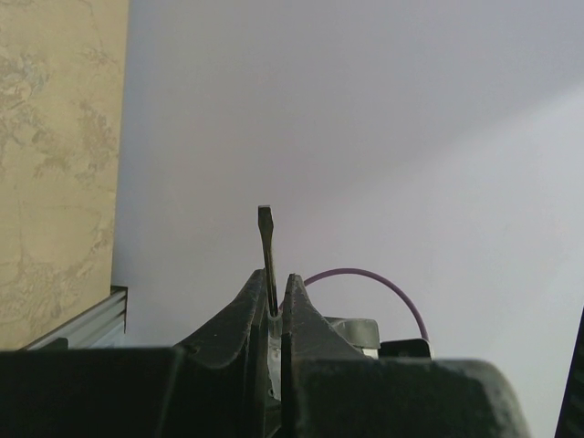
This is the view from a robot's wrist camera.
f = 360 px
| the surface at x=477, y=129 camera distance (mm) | 675 |
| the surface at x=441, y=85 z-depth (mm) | 665 |
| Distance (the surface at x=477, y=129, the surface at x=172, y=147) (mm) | 586 |
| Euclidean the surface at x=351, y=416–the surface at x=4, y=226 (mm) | 508 |
